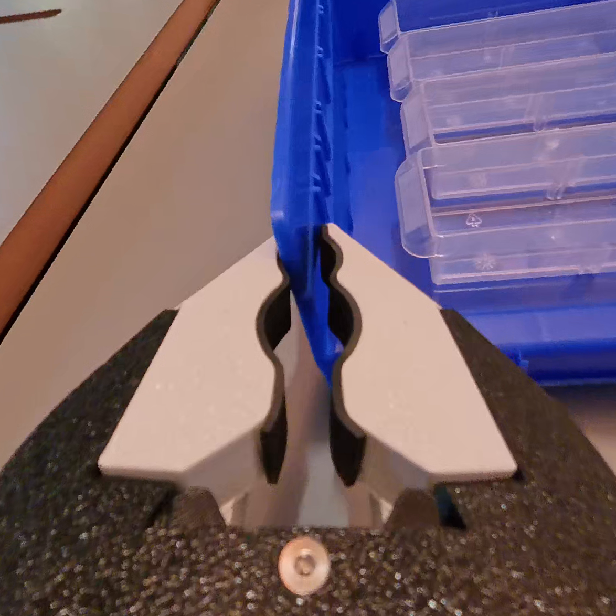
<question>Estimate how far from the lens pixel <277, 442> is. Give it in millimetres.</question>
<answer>77 millimeters</answer>
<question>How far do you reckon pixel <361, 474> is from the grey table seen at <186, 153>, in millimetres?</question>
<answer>282 millimeters</answer>
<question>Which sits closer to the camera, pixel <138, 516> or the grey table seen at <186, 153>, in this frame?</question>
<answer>pixel <138, 516></answer>
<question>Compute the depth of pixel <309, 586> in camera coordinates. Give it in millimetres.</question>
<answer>55 millimeters</answer>
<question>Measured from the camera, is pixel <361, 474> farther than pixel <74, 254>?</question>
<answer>no</answer>
